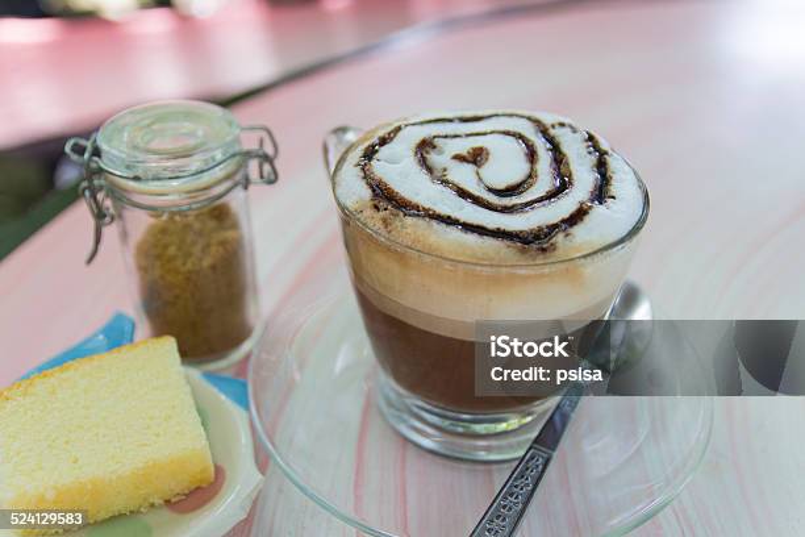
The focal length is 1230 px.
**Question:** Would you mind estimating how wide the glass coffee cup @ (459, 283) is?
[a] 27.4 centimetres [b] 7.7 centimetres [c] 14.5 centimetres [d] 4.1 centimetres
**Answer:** [b] 7.7 centimetres

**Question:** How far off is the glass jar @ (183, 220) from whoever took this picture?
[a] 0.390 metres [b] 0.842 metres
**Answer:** [a] 0.390 metres

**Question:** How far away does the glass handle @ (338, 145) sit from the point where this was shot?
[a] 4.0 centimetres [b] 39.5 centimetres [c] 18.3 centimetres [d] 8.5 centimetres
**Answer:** [b] 39.5 centimetres

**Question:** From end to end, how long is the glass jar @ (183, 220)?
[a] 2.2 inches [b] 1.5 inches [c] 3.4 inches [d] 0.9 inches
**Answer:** [c] 3.4 inches

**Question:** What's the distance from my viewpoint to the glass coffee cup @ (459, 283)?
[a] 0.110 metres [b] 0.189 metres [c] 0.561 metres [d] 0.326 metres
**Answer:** [d] 0.326 metres

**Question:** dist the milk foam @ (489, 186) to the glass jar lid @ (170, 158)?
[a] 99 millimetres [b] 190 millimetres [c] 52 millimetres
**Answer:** [a] 99 millimetres

